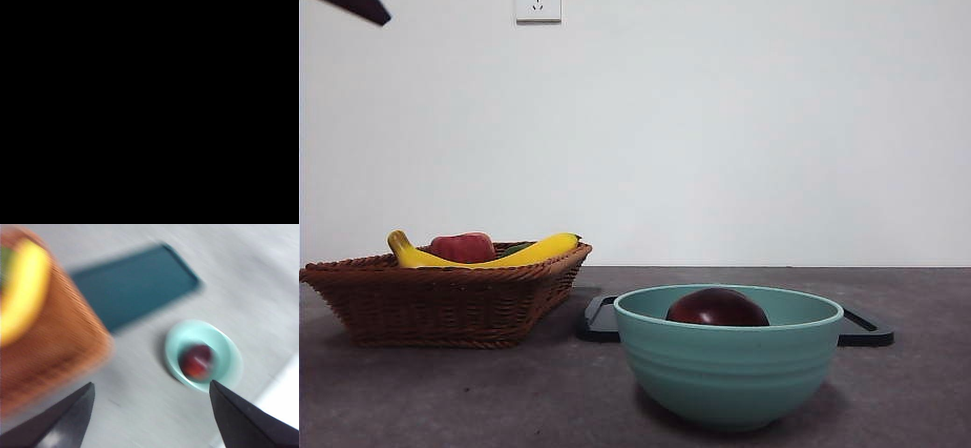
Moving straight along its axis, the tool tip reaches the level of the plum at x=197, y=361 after 20.2 cm.
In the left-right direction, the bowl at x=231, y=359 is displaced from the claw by 13.5 cm to the right.
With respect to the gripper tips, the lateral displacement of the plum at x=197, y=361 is 7.1 cm to the right.
